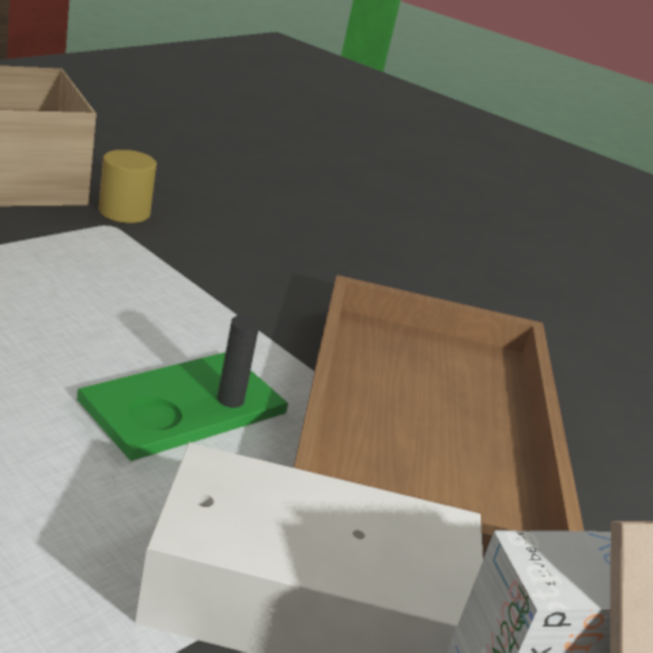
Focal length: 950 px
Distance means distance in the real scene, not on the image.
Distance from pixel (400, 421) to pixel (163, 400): 150 mm
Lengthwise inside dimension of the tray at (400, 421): 238 mm
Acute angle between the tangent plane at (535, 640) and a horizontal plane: 90°
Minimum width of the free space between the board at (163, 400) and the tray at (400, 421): 12 mm
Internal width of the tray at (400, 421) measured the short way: 139 mm
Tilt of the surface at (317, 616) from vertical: 0°
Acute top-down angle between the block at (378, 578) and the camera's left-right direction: 6°
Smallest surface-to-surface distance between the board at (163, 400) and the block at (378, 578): 47 mm
